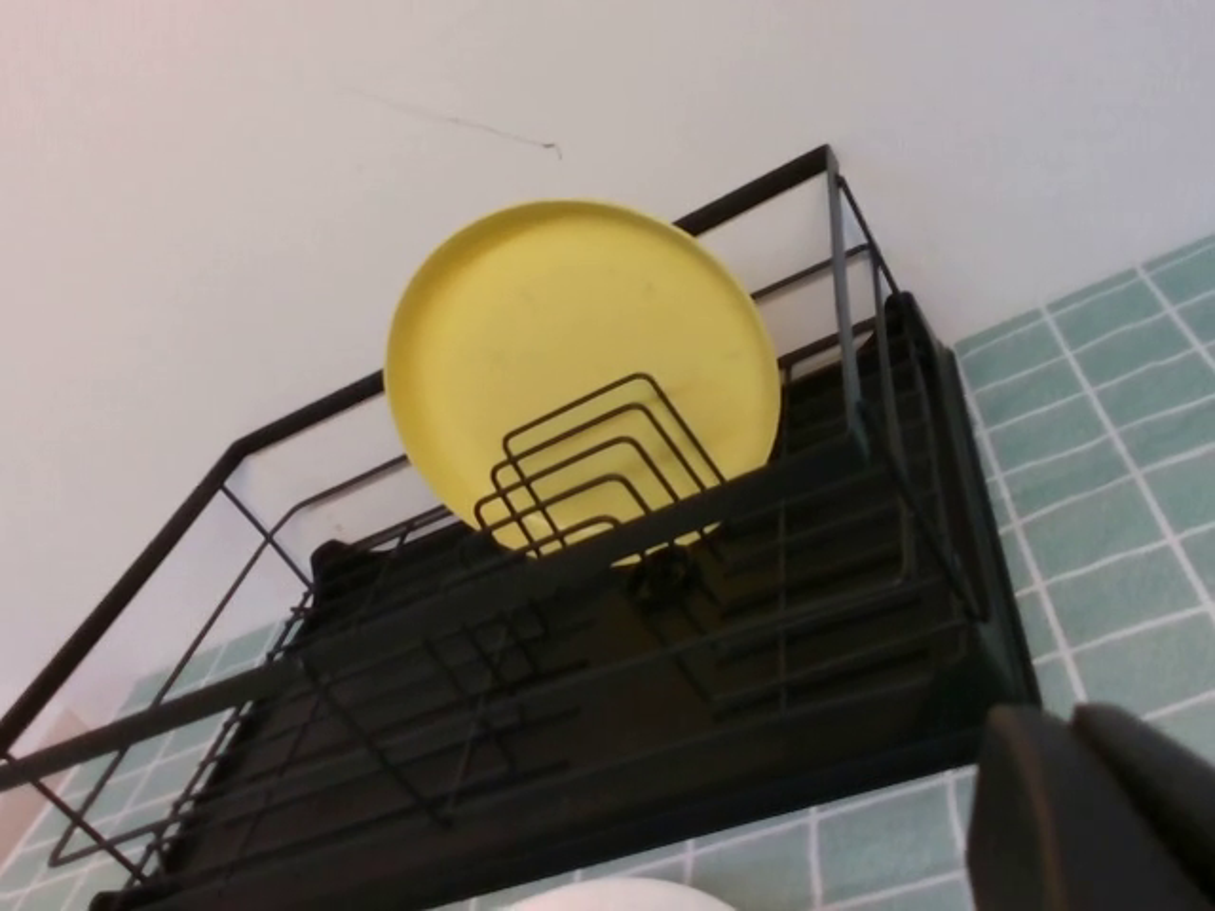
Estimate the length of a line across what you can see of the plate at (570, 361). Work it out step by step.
Real size ≈ 18.1 cm
Opposite edges: (398, 434), (744, 292)
Apparent size = √((744 - 398)² + (434 - 292)²) = 374 px
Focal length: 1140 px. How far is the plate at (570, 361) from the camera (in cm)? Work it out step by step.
Depth = focal length × real size / apparent size = 1140 × 18.1 / 374 = 55.2 cm
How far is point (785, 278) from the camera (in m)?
0.52
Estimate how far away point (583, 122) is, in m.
0.49
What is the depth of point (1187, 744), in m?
0.31
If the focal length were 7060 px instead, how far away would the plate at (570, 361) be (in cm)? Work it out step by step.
Depth = focal length × real size / apparent size = 7060 × 18.1 / 374 = 341.7 cm
